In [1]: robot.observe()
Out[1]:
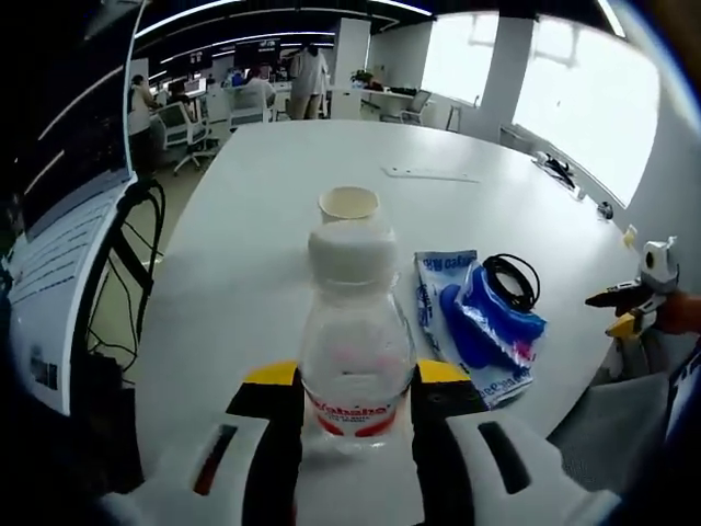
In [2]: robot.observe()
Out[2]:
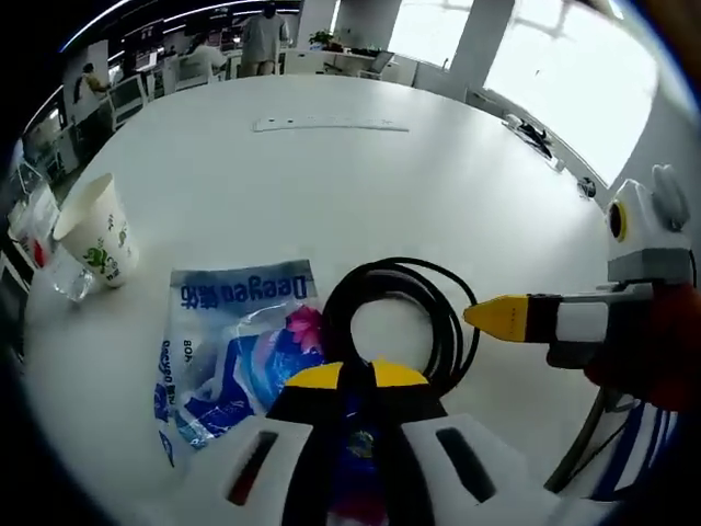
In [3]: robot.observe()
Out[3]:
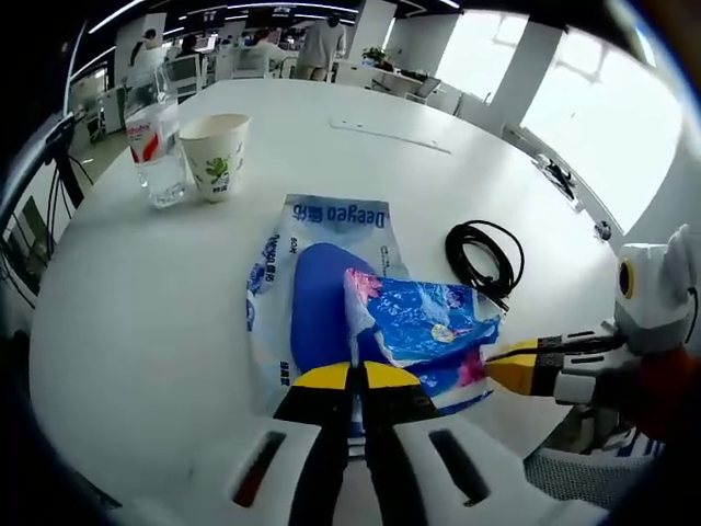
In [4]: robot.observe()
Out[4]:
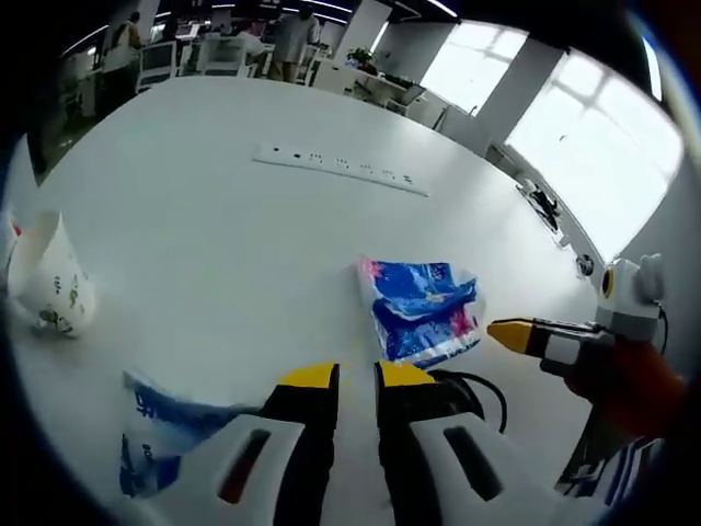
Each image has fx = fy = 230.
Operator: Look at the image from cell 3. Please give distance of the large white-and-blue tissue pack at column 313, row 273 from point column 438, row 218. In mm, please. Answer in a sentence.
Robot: Taking depth into account, the large white-and-blue tissue pack at column 313, row 273 and point column 438, row 218 are 189 mm apart.
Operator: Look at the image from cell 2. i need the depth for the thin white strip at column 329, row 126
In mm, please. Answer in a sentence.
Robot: Relative to the camera, the thin white strip at column 329, row 126 sits at a depth of 335 mm.
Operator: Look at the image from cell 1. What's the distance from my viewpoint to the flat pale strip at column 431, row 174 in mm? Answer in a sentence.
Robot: Looking through the camera, the flat pale strip at column 431, row 174 is about 545 mm away.
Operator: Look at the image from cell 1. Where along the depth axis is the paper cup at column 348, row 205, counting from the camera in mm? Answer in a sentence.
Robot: The paper cup at column 348, row 205 appears at a camera distance of 287 mm.
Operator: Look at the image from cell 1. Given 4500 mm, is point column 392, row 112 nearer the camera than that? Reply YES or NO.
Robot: YES.
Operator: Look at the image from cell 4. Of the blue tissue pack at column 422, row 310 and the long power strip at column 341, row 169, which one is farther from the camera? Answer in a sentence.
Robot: Of the long power strip at column 341, row 169 and the blue tissue pack at column 422, row 310, the camera is farther from the long power strip.
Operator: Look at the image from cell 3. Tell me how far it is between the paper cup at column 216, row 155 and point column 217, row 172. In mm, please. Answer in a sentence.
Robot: The 3D distance between the paper cup at column 216, row 155 and point column 217, row 172 comes to 20 mm.
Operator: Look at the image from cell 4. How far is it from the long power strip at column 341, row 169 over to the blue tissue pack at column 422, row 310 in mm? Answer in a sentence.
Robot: The 3D distance between the long power strip at column 341, row 169 and the blue tissue pack at column 422, row 310 comes to 236 mm.
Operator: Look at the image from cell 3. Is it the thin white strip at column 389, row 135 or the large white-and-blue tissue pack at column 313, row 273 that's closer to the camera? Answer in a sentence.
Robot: Of the large white-and-blue tissue pack at column 313, row 273 and the thin white strip at column 389, row 135, the one nearer the lens is the large white-and-blue tissue pack.
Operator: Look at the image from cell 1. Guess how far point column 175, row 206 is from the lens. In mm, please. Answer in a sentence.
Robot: The estimated depth of point column 175, row 206 from the camera is 1565 mm.
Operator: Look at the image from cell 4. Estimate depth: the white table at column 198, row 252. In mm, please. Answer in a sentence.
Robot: The distance between the lens and the white table at column 198, row 252 is 161 mm.
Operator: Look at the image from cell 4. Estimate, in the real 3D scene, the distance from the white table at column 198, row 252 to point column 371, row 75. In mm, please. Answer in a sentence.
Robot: The 3D distance between the white table at column 198, row 252 and point column 371, row 75 comes to 3381 mm.
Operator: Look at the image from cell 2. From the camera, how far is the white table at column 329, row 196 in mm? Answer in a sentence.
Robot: The white table at column 329, row 196 has a depth from the camera of 227 mm.
